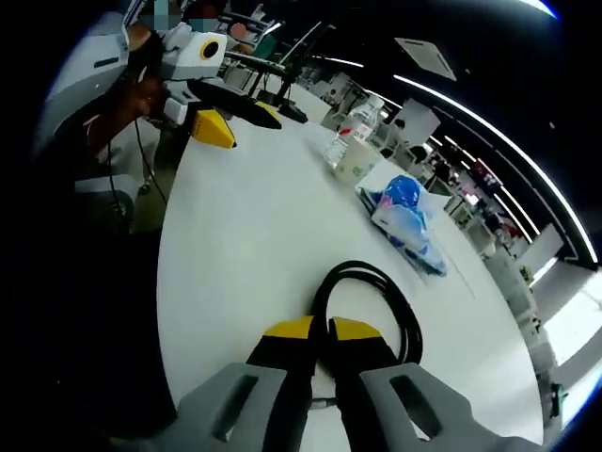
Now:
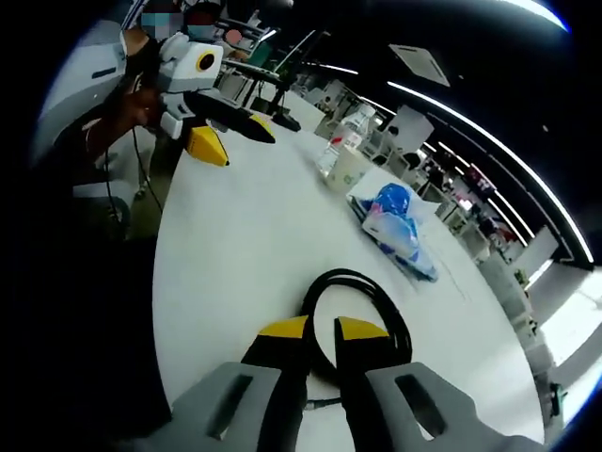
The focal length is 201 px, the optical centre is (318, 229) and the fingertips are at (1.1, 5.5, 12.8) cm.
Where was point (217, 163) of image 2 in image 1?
[224, 145]
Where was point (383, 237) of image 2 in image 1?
[392, 230]
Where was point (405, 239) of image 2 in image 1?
[415, 232]
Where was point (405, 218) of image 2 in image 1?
[416, 211]
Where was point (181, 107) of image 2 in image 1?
[185, 93]
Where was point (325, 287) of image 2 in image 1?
[338, 280]
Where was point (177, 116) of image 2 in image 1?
[181, 100]
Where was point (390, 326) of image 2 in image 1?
[402, 321]
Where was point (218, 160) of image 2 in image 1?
[225, 142]
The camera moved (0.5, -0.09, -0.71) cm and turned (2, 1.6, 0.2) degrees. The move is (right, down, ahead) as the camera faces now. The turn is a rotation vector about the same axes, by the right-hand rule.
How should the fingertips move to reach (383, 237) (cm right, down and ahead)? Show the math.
Same point in image 1: (392, 230)
Lens distortion: small
Corrected for the turn = (392, 230) rotated by (-2, -1.6, -0.2) degrees = (386, 237)
Shift in x = 386 − 383 = 3 px, too small to triangulate
Estimated depth ≈ 31.3 cm
Right of the camera ≈ 10.5 cm
Down from the camera ≈ 1.3 cm
Offset = (right, down, depth) − fingertips = (10.5, 1.3, 31.3) − (1.1, 5.5, 12.8) = (9.4, -4.2, 18.5) cm
Would the fingertips close on that exact spot? no
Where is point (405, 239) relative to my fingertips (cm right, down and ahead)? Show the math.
Same point in image 1: (415, 232)
Lens distortion: small
Corrected for the turn = (415, 232) rotated by (-2, -1.6, -0.2) degrees = (408, 239)
Shift in x = 408 − 405 = 3 px, too small to triangulate
Estimated depth ≈ 30.0 cm
Right of the camera ≈ 14.0 cm
Down from the camera ≈ 1.5 cm
Offset = (right, down, depth) − fingertips = (14.0, 1.5, 30.0) − (1.1, 5.5, 12.8) = (12.9, -4.0, 17.2) cm
Would the fingertips close on that exact spot? no
